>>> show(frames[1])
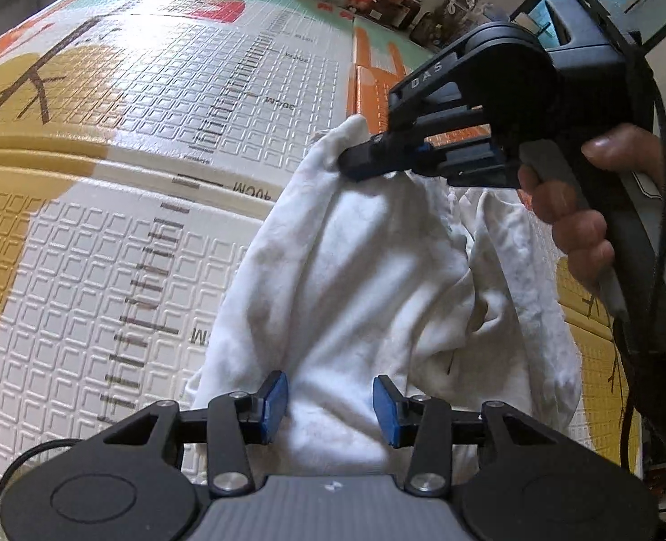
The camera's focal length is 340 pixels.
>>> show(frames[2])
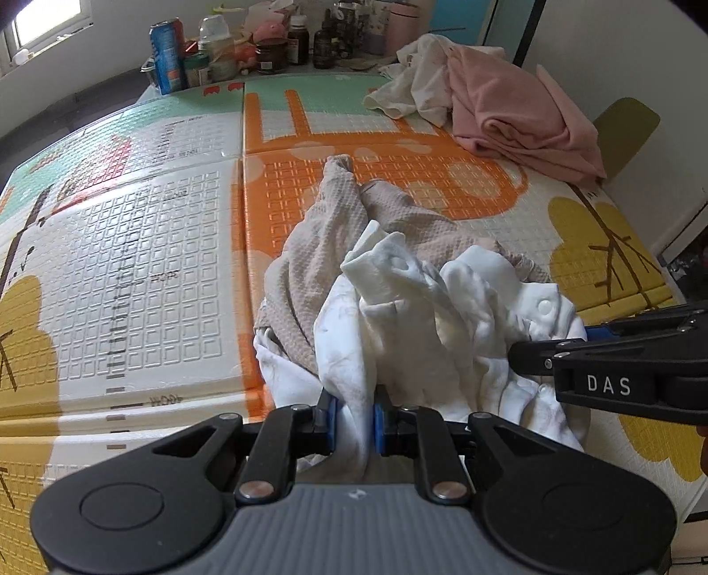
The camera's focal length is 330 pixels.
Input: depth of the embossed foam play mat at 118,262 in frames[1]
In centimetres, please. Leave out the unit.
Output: 16.2
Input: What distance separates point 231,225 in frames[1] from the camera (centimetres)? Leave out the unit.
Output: 20.2
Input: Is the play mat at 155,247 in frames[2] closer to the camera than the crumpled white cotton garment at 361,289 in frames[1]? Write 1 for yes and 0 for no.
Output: 0
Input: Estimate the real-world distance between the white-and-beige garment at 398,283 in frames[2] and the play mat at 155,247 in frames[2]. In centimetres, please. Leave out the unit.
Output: 25.5
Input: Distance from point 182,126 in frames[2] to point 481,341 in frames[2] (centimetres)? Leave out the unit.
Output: 50.2
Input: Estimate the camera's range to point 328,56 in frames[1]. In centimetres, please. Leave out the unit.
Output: 37.3
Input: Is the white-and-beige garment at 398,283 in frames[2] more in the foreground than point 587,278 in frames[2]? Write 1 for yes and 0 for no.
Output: 1
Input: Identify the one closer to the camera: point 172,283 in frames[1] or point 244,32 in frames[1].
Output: point 172,283 in frames[1]
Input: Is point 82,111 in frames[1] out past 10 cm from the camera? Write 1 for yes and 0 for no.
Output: 1
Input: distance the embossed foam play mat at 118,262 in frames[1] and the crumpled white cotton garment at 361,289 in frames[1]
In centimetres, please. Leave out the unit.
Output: 13.6
